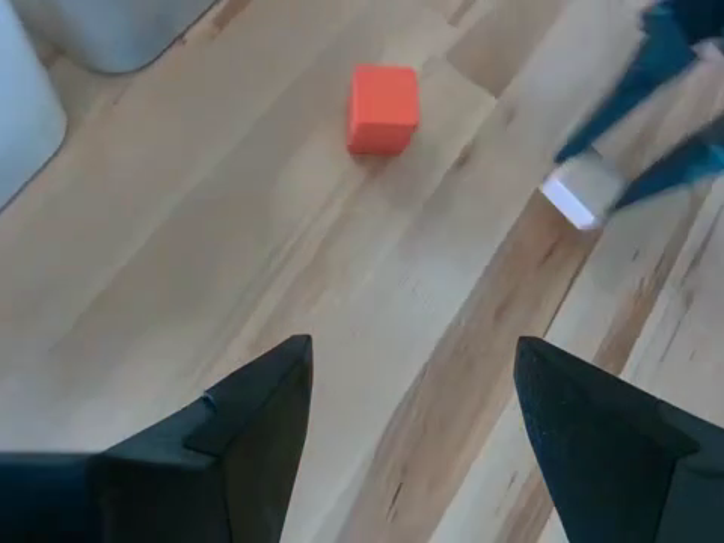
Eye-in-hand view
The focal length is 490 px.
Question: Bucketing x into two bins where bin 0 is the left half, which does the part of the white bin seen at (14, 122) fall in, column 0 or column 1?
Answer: Column 0

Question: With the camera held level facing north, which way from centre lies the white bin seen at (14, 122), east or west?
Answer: West

